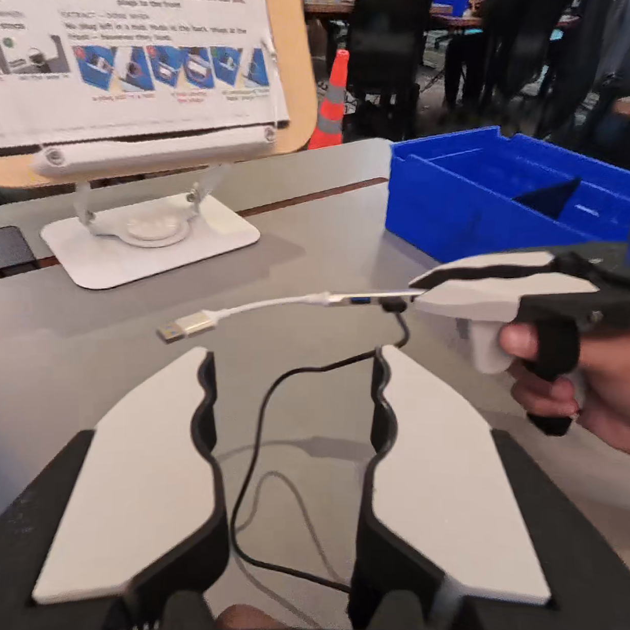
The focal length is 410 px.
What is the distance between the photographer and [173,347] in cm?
36.8

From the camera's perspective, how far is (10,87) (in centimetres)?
32.9

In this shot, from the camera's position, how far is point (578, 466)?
0.304 metres

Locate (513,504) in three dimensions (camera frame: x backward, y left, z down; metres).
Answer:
(-0.071, -0.036, 0.035)

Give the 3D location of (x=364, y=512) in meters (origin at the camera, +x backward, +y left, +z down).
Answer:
(-0.069, -0.009, 0.035)

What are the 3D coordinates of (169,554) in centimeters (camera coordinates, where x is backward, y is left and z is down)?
(-5.9, 2.3, 3.8)

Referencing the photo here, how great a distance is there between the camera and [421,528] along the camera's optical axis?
0.214 feet

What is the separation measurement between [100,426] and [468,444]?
0.263 ft

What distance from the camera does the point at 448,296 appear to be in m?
0.245

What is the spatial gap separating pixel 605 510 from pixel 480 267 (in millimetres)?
193

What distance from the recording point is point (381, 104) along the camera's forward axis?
11.779 ft

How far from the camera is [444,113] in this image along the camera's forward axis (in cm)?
406.6

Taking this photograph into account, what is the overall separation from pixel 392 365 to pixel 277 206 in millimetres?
537

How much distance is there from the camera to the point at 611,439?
0.885 feet

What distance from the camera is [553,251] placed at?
286mm
